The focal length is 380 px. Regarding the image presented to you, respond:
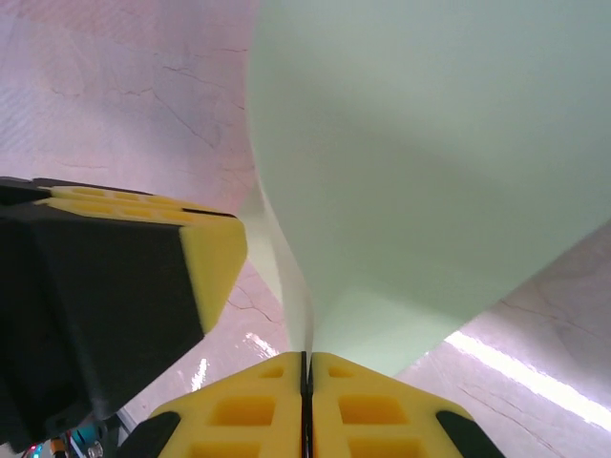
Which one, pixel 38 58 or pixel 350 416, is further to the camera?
pixel 38 58

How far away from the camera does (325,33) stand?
5.09 inches

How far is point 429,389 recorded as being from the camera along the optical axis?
0.408 feet

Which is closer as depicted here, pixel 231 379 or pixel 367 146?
pixel 231 379

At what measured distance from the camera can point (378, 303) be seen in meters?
0.131

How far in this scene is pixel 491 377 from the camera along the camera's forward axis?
11.1cm

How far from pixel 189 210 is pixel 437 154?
0.085 m

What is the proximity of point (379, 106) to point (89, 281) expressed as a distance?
0.098 metres

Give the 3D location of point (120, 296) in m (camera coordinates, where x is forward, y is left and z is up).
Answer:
(0.096, 0.046, -0.017)

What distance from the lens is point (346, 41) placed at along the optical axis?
125 millimetres

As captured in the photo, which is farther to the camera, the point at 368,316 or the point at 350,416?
the point at 368,316

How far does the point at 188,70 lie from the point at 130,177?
0.083 meters

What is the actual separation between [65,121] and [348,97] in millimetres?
246

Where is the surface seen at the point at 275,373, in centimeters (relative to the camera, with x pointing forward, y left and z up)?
(7.9, 0.5, -3.0)

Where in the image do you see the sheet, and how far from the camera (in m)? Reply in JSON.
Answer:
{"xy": [429, 163], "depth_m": 0.113}

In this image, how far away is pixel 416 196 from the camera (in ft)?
0.384

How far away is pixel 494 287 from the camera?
0.106 m

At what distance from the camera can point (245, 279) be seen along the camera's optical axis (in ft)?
0.572
